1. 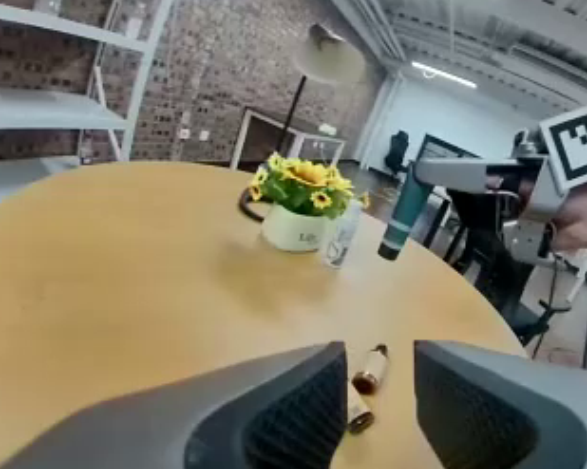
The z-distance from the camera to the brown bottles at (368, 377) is one foot.
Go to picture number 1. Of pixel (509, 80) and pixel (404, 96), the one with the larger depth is pixel (404, 96).
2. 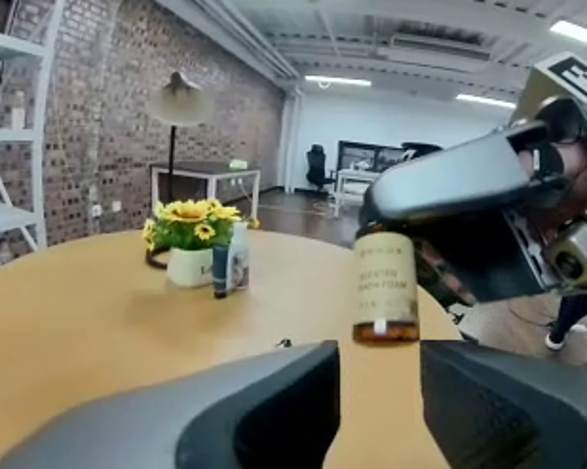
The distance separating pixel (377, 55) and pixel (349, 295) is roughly sixteen feet.
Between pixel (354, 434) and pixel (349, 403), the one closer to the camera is pixel (354, 434).
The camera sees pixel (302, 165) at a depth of nineteen feet.
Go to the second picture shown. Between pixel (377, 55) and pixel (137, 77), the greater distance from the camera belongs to pixel (377, 55).
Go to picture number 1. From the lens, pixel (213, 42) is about seven feet away.
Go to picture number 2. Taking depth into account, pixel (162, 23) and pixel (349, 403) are twelve feet apart.
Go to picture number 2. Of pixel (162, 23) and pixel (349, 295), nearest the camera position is pixel (349, 295).
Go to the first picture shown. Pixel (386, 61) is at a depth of fifteen feet.
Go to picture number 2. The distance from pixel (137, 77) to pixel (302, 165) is twelve feet.
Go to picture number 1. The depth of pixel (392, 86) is sixteen feet.
